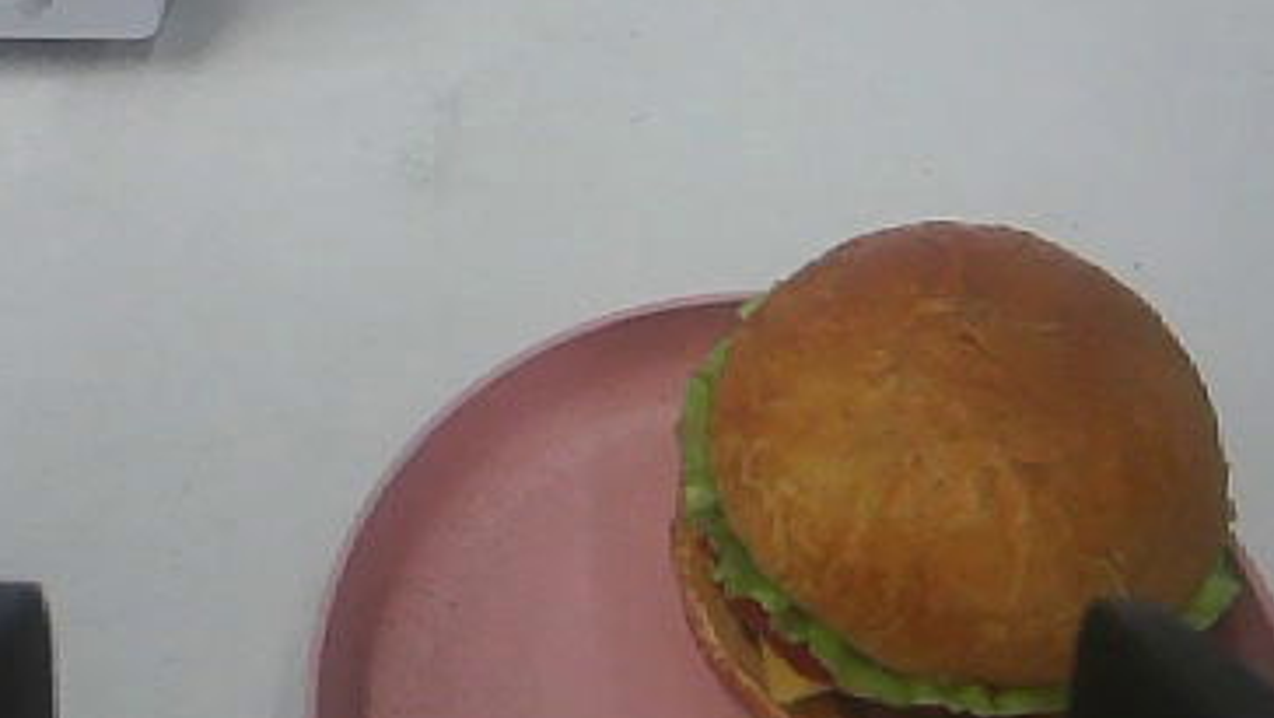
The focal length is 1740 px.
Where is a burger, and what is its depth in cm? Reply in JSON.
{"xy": [950, 443], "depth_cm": 32.0}
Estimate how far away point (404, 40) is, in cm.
54.4
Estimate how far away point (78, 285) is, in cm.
47.6
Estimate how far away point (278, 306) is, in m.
0.47
